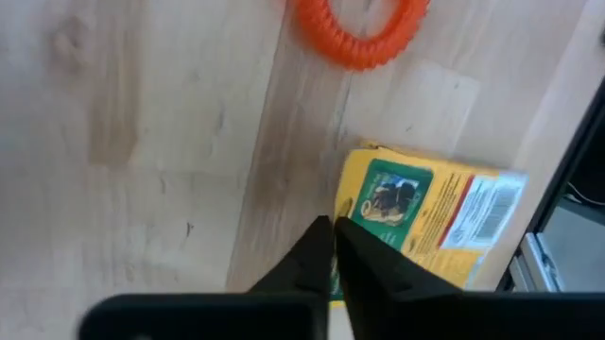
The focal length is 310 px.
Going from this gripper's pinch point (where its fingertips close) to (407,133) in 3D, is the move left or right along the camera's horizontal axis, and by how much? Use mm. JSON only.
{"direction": "right", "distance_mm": 33}

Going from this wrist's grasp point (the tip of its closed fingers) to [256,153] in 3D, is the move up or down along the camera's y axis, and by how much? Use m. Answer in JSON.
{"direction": "up", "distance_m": 0.026}

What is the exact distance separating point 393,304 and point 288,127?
2.69 inches

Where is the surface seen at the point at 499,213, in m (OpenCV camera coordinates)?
(0.097, 0.020, 0.151)

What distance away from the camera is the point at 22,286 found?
0.091m

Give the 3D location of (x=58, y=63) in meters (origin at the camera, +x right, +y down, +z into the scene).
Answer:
(-0.062, -0.027, 0.076)

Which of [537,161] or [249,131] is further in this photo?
[537,161]

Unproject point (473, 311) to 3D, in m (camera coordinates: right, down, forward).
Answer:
(0.019, 0.016, 0.035)

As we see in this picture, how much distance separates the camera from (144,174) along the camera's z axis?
0.093m

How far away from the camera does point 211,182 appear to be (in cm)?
10.3

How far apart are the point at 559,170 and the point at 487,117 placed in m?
0.081

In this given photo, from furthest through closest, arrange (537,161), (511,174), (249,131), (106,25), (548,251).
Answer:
(548,251), (537,161), (511,174), (249,131), (106,25)

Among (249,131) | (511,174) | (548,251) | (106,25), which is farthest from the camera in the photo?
(548,251)

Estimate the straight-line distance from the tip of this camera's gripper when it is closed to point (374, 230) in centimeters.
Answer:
2.6

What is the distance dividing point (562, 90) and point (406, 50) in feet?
0.345

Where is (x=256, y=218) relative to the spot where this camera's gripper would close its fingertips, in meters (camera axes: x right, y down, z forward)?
(-0.028, -0.002, 0.004)

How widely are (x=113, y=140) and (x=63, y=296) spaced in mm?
55

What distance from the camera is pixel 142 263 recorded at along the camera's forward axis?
0.103 metres

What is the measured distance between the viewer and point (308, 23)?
9.1 cm

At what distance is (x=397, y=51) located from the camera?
0.106 m

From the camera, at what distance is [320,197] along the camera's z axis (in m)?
0.121

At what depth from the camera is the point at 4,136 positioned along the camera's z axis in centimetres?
7.7

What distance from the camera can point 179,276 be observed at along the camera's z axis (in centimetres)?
11.0

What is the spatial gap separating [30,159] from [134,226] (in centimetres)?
3.3

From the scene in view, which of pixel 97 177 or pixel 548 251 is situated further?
pixel 548 251

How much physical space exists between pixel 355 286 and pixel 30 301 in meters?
0.100

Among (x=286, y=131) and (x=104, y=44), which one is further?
(x=286, y=131)
